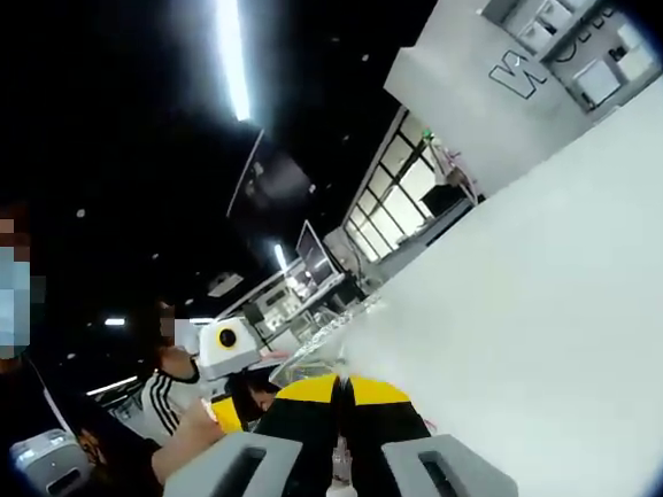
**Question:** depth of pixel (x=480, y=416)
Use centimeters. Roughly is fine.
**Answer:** 9 centimeters

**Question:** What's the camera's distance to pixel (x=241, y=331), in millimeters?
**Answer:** 269 millimeters

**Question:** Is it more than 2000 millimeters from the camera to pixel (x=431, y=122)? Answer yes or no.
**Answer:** yes

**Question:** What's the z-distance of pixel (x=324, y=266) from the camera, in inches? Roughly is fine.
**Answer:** 37 inches

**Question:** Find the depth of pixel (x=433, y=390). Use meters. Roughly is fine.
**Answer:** 0.14 meters

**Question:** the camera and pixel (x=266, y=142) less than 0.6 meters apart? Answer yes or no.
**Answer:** no

